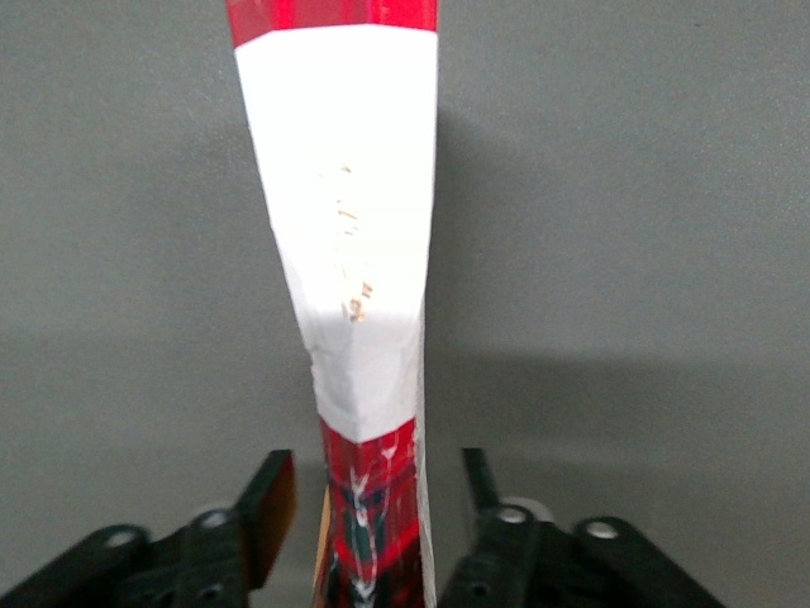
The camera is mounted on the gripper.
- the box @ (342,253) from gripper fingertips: 10.2 cm
